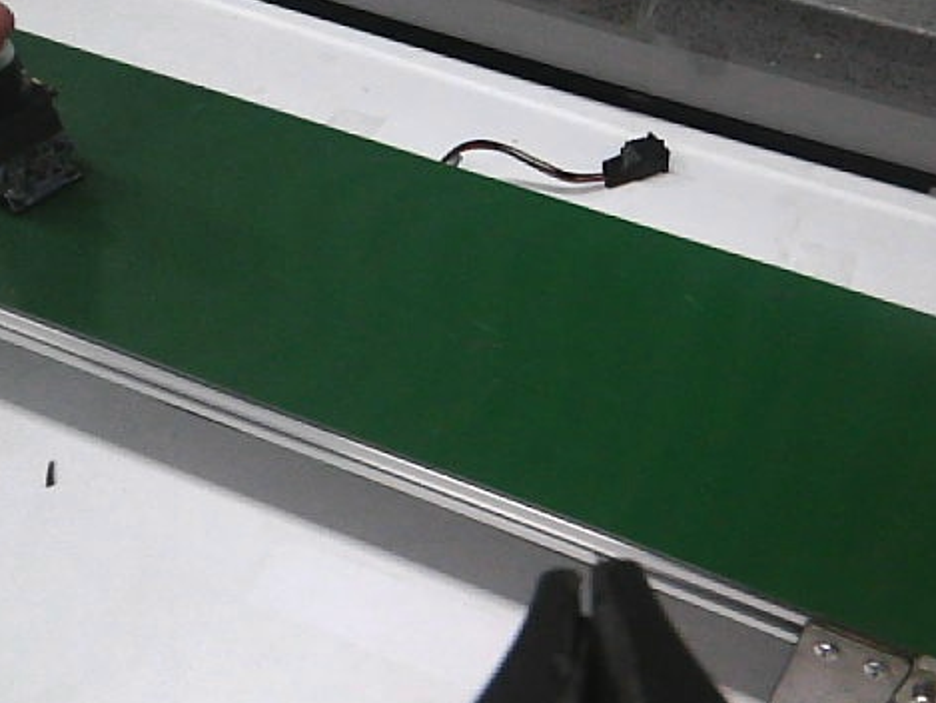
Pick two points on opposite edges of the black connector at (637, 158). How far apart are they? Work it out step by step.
True size ≈ 3.8 cm
Opposite edges: (604, 169), (667, 150)
Size in the image = sqrt((667 - 604)^2 + (169 - 150)^2) = 66 px
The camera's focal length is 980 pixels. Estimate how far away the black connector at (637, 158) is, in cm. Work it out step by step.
Distance from the camera = focal length * true size / size in the image = 980 * 3.8 / 66 = 56.4 cm
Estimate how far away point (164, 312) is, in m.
0.372
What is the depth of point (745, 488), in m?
0.337
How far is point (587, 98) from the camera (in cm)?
59.3
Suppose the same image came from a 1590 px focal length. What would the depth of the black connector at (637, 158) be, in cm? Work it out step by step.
Distance from the camera = focal length * true size / size in the image = 1590 * 3.8 / 66 = 91.5 cm
